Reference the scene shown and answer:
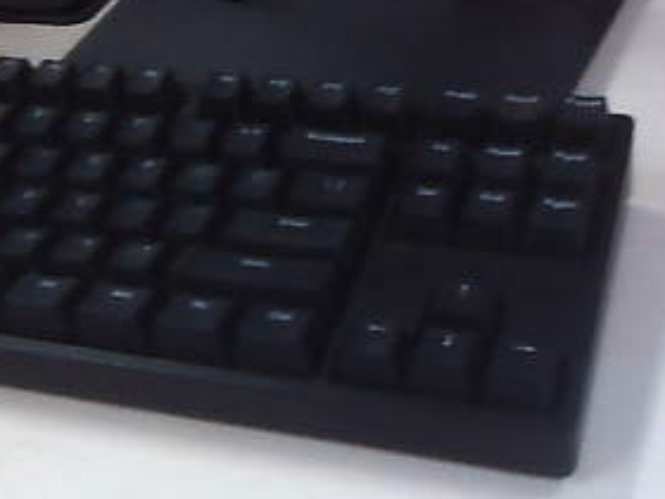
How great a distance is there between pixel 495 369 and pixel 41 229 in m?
0.15

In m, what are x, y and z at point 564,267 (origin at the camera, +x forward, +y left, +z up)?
(0.305, -0.065, -0.005)

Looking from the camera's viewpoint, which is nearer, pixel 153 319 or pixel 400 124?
pixel 153 319

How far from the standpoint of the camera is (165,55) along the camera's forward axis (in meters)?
0.49

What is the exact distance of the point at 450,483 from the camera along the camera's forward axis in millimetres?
277

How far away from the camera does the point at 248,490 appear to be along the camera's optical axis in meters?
0.28

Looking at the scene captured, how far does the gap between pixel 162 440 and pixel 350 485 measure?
0.185 ft

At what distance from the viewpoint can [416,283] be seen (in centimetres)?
30.3

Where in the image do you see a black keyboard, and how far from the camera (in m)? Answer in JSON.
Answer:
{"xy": [81, 236], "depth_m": 0.323}

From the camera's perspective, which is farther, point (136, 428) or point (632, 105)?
point (632, 105)

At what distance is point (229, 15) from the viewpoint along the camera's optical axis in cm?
51.8

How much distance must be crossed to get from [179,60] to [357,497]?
0.27 metres

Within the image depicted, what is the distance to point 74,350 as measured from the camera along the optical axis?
0.30 m

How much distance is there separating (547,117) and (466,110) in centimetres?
2.5

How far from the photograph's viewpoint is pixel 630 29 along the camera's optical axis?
494 mm

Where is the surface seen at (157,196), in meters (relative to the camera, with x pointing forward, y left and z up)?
(0.339, 0.055, 0.017)

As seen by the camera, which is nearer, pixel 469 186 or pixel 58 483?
pixel 58 483

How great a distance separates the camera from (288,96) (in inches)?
14.41
